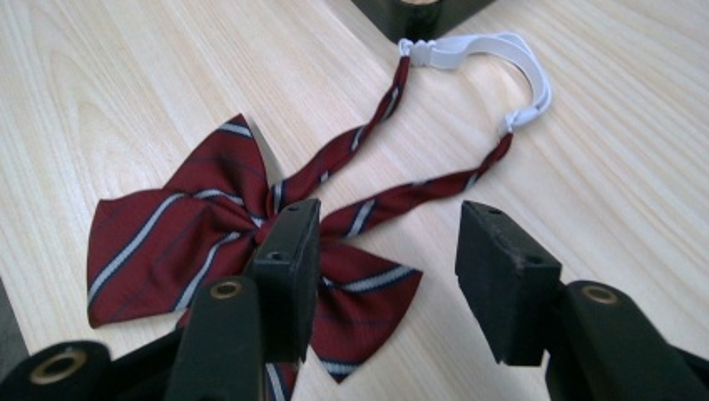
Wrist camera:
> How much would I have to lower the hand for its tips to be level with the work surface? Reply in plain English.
I'd estimate 5.9 cm.
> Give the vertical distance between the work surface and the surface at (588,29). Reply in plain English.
It's 0.0 cm up.
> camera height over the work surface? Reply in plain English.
The camera is at 16.9 cm.
